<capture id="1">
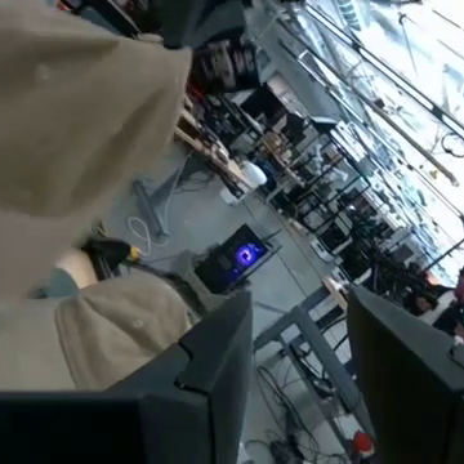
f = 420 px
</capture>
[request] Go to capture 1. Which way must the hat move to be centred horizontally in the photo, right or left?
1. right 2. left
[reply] 1
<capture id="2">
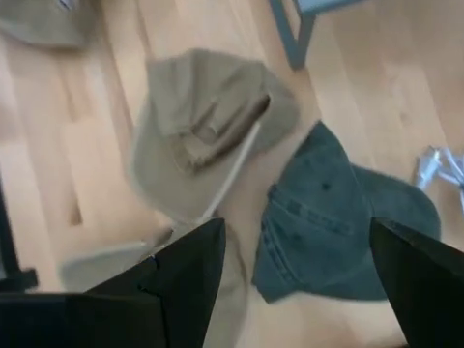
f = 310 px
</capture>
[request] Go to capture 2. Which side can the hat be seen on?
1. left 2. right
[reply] 2
